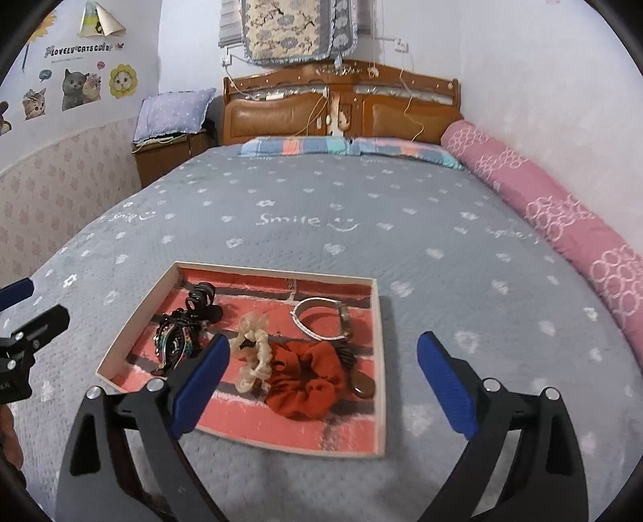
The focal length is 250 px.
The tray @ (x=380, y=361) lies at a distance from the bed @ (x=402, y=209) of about 20.0 inches.
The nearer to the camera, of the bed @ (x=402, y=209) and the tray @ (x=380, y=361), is the tray.
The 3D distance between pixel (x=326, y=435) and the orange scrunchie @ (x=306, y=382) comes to 2.4 inches.
